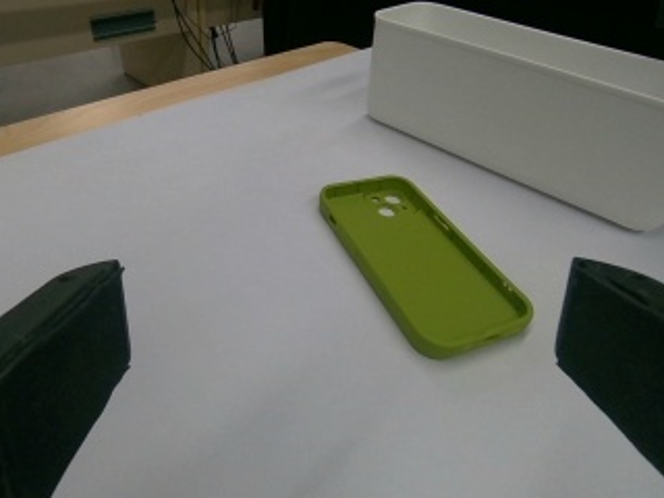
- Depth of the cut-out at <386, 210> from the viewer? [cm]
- The camera is 33.8 cm from the cut-out at <386, 210>.
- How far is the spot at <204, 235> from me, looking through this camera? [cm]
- I'd estimate 29.1 cm.
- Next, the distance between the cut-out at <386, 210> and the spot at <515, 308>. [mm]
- Roughly 113 mm in a straight line.
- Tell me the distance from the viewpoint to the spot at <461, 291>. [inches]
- About 10.9 in.
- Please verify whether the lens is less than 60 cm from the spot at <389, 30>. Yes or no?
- Yes.
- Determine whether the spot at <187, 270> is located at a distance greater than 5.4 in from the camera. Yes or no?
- Yes.
